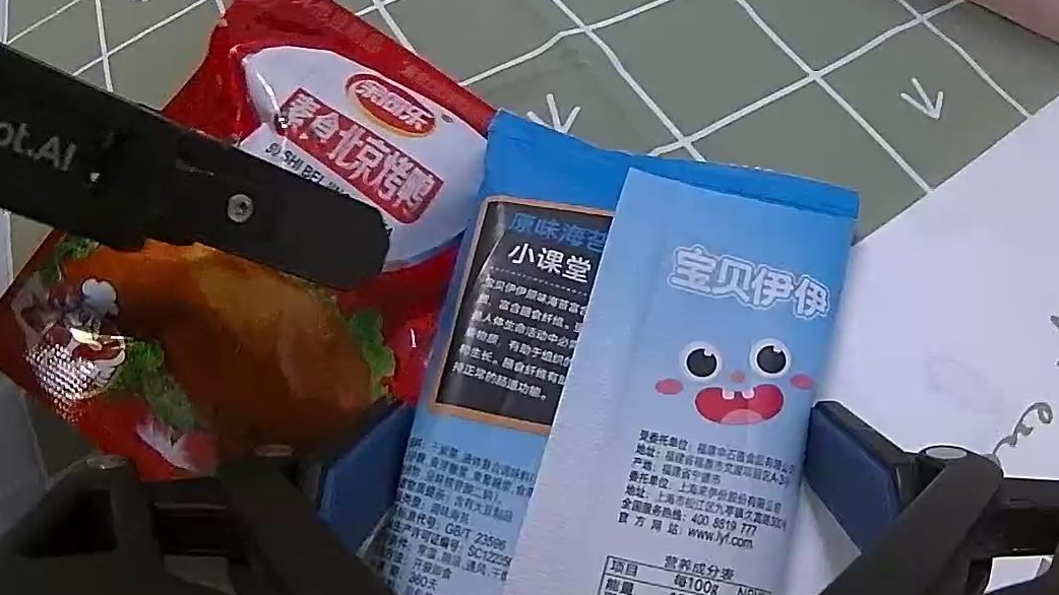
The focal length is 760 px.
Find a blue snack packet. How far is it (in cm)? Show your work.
Location: (635, 338)
Edges: (430, 364), (802, 446)
Size in the image = sqrt((802 - 430)**2 + (446 - 364)**2) = 381 px
Actual size ~ 6.8 cm
Depth = focal length * actual size / size in the image = 760 * 6.8 / 381 = 13.6 cm
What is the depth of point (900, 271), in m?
0.181
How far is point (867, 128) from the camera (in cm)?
20.5
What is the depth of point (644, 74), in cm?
21.4
